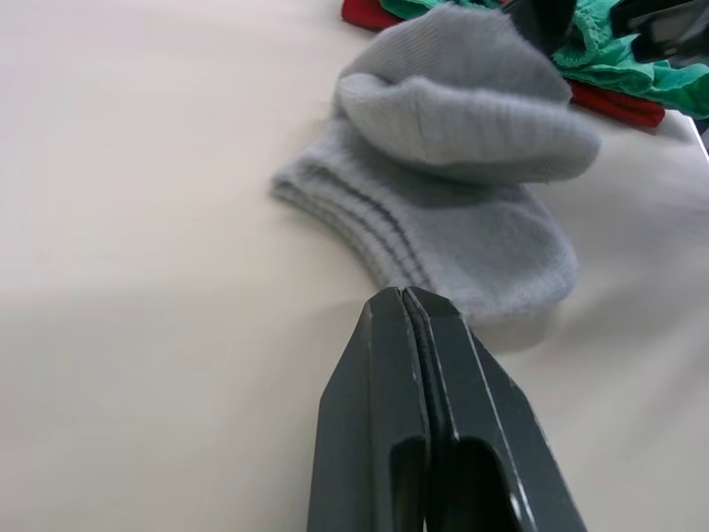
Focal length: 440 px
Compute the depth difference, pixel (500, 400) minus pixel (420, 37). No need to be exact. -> Estimated -7 centimetres.
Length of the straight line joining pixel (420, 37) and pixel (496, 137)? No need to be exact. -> 4 centimetres
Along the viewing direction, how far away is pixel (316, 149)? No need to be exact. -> The depth is 13 centimetres.
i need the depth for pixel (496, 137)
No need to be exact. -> Estimated at 12 centimetres.
